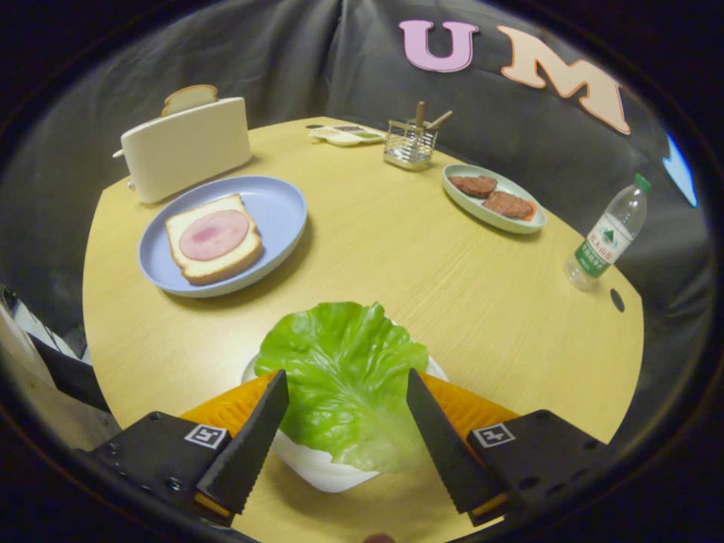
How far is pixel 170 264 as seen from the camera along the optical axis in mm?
217

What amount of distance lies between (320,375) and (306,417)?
0.111ft

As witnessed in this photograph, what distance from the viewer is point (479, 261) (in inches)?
11.49

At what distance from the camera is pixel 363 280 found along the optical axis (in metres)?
0.254

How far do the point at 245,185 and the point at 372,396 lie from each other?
0.337m

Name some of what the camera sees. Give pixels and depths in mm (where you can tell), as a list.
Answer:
- blue plate [278,204]: 299 mm
- bread [213,240]: 226 mm
- leafy greens [346,381]: 140 mm
- white tray [320,471]

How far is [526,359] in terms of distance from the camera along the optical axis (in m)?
0.201

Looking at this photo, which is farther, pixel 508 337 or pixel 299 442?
pixel 508 337

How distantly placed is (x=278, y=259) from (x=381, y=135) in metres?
0.522

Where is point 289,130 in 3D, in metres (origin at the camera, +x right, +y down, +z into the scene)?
(-0.207, -0.481, 0.594)

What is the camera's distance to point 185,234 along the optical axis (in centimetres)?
22.7

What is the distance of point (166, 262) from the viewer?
21.7 cm

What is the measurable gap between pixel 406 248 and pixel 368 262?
0.179 feet

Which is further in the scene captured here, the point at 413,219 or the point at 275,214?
the point at 413,219

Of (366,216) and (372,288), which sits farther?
(366,216)

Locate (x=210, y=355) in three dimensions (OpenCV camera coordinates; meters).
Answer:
(-0.132, 0.083, 0.175)

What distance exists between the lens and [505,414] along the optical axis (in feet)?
0.259

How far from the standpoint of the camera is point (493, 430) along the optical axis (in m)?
0.062
